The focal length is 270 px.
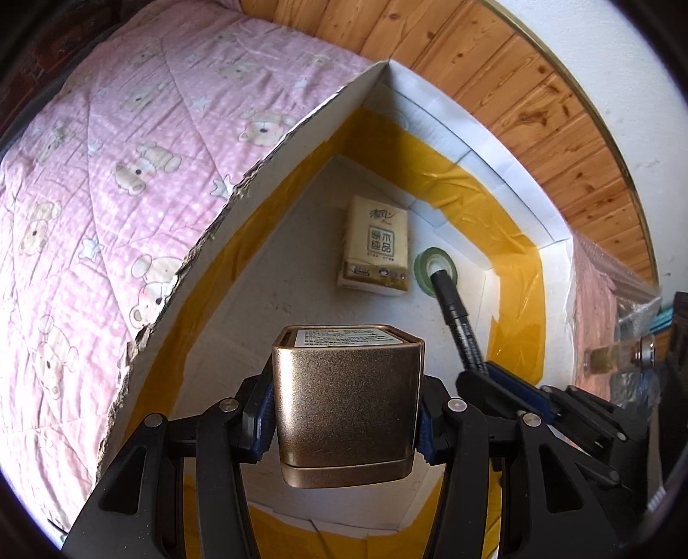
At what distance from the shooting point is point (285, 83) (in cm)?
25.0

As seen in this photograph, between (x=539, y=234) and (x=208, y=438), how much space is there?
0.914 feet

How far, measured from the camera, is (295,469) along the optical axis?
0.069 metres

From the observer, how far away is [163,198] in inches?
6.79

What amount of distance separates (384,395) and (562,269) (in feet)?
0.703

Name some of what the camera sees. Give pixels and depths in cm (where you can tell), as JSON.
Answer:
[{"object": "open white cardboard box", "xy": [508, 172], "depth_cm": 16.5}, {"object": "pink bear-print quilt", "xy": [108, 181]}, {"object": "gold square tin", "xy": [346, 404], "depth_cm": 7.2}, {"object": "tissue pack", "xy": [376, 247], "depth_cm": 19.9}]

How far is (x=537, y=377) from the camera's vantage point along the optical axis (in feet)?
0.517

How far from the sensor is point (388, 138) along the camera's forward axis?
19.2 cm

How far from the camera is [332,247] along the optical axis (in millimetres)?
215

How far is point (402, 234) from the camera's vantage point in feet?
0.696

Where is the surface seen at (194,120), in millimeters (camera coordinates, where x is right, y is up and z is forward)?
(-146, 165, 198)

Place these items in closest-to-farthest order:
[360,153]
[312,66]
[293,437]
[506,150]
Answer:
1. [293,437]
2. [506,150]
3. [360,153]
4. [312,66]

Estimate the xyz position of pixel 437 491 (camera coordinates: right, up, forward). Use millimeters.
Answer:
(85, -180, 169)

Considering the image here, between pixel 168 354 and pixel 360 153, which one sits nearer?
pixel 168 354

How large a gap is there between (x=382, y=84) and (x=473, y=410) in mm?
201

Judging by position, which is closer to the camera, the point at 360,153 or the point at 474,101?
the point at 360,153

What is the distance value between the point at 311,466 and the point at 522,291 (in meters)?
0.244

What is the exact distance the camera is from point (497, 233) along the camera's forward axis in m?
0.225
